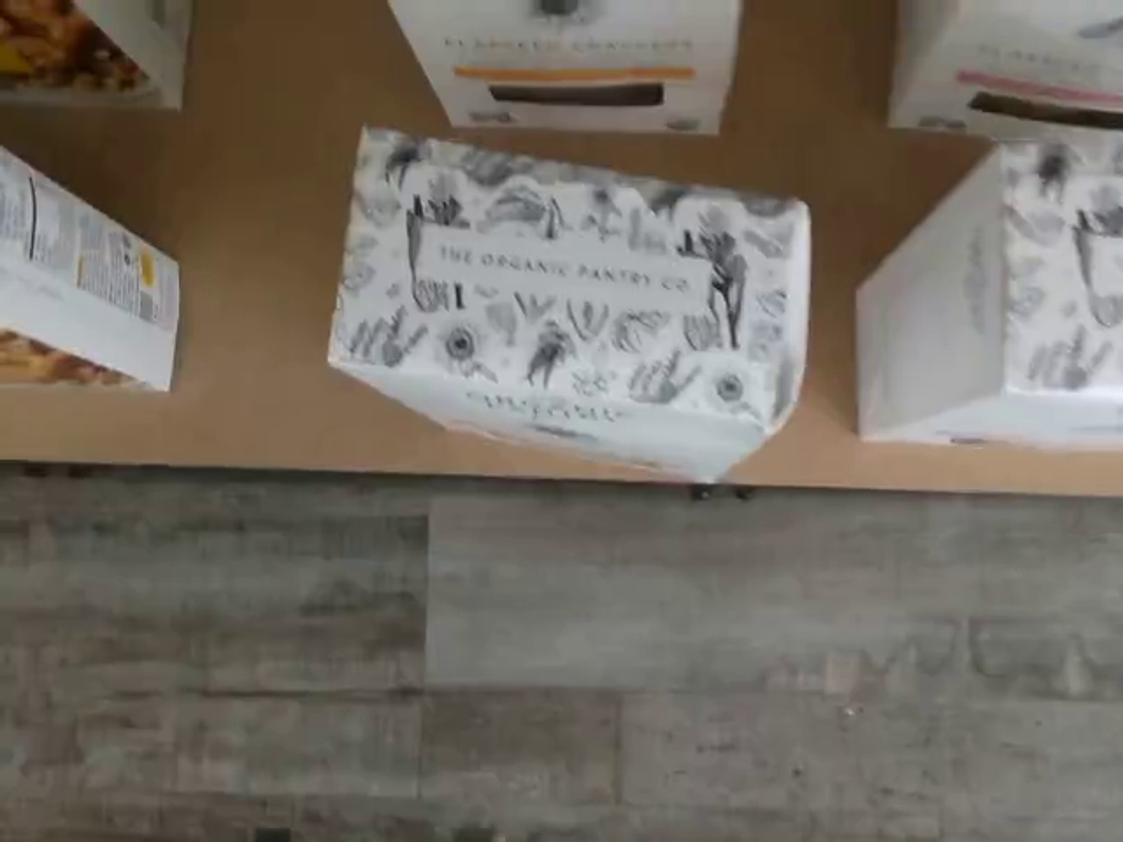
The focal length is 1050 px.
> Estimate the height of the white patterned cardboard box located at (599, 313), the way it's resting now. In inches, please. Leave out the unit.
7.6
